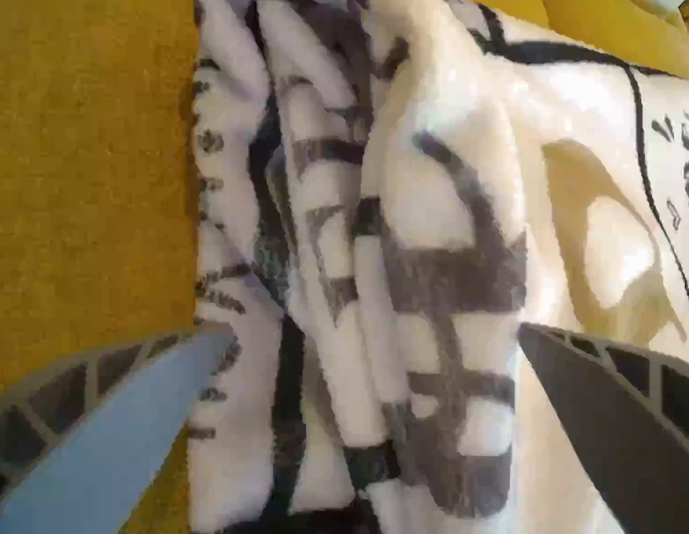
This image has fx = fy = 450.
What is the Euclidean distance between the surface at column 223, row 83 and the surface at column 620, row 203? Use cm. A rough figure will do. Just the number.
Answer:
21
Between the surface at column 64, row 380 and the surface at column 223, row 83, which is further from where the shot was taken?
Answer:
surface at column 223, row 83
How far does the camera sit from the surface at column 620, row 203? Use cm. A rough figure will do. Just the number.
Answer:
22
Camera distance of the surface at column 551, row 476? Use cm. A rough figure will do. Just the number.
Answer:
14
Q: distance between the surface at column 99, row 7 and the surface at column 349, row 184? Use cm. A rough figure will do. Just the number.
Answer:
12
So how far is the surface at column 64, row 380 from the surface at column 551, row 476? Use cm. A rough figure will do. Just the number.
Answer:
14
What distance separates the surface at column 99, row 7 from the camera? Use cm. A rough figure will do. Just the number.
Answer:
15
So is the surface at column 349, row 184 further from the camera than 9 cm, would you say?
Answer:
Yes
